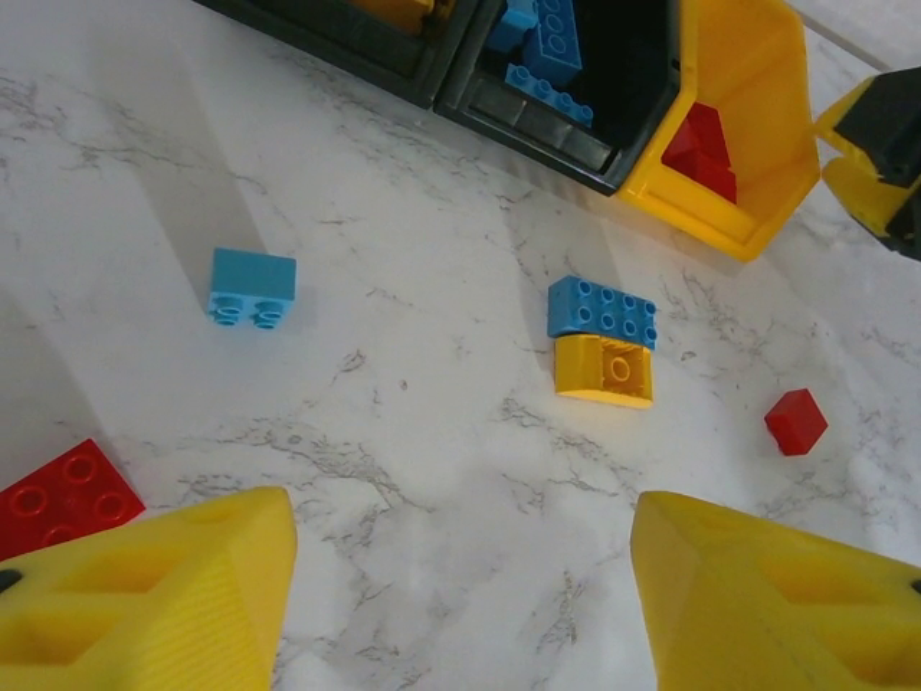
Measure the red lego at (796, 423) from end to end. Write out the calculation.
Actual size ≈ 3.8 cm
Endpoints: (781, 397), (811, 448)
Size in pixels = √((811 − 781)² + (448 − 397)²) = 59 px
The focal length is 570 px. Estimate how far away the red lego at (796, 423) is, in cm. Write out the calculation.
Depth = focal length × actual size / size in pixels = 570 × 3.8 / 59 = 36.7 cm
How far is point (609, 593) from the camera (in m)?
0.294
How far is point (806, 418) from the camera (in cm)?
38.4
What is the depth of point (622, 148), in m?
0.323
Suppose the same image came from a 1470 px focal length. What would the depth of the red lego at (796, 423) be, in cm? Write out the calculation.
Depth = focal length × actual size / size in pixels = 1470 × 3.8 / 59 = 94.7 cm
